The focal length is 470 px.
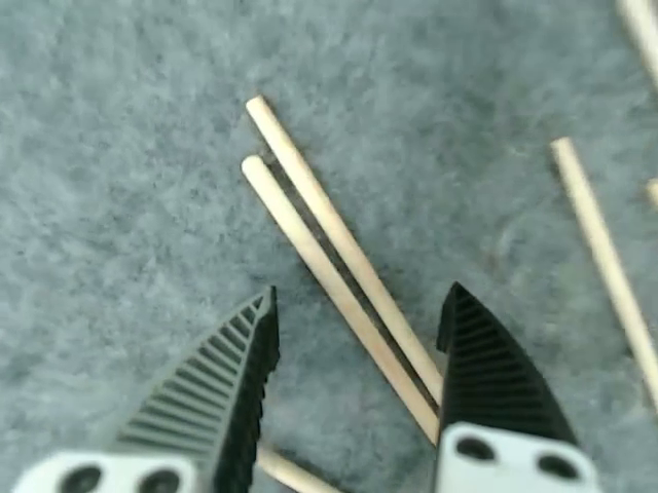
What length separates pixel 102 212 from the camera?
137 mm

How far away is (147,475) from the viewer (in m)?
0.071

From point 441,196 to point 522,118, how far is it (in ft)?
0.114

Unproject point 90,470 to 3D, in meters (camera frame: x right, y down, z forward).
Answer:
(-0.036, 0.035, 0.072)

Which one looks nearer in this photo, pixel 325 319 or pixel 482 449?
pixel 482 449

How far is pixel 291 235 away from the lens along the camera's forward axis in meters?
0.140

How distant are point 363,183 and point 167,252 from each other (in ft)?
0.210

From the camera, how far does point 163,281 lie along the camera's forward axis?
5.70 inches

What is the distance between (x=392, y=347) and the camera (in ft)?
0.519

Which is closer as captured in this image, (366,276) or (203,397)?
(203,397)

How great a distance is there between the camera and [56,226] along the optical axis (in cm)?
13.7

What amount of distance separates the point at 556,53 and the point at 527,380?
0.107 m

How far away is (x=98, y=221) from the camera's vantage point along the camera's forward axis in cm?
13.8

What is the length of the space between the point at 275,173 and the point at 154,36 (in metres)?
0.048

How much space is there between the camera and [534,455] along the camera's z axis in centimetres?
6.8

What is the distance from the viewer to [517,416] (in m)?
0.078

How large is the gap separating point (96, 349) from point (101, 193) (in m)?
0.050

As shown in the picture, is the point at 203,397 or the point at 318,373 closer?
the point at 203,397

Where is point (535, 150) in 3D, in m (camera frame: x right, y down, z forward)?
(0.069, -0.030, 0.151)

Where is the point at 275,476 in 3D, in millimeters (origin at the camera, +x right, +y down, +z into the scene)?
(-15, 77, 154)
